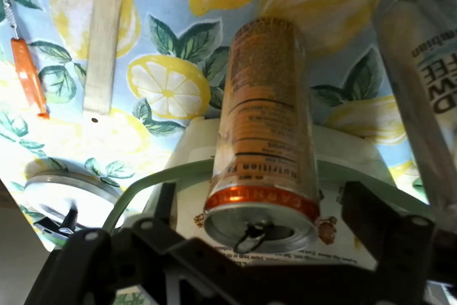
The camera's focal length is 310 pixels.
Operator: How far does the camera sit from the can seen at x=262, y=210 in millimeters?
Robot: 135 mm
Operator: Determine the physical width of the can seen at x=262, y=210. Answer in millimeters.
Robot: 50 mm
